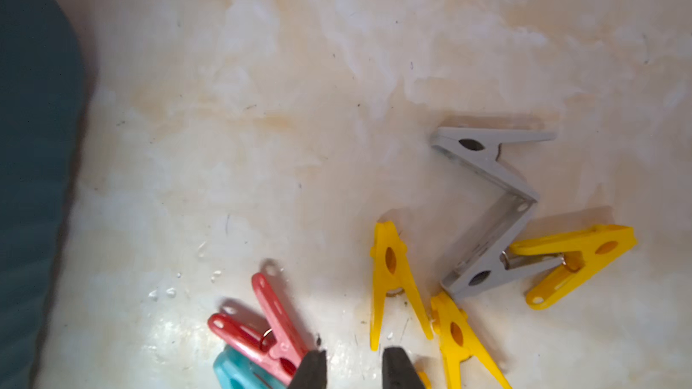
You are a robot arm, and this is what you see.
**Question:** In pixel coordinates where y counts downward from the top row, which of the yellow pin at pixel (461, 345) or the yellow clothespin at pixel (592, 247) has the smaller y value?
**Answer:** the yellow clothespin

**Question:** Is the yellow clothespin at pixel (592, 247)'s center x pixel coordinate greater than the grey clothespin at pixel (486, 269)'s?
**Answer:** yes

**Question:** If a scanner moves across this frame left to right, which of the yellow pin at pixel (461, 345) or the yellow clothespin at pixel (592, 247) gets scanned earlier?
**Answer:** the yellow pin

**Question:** If you cut the picture in two and binned the half without the yellow pin at pixel (461, 345), which half, right or left, did you bin?
**Answer:** left

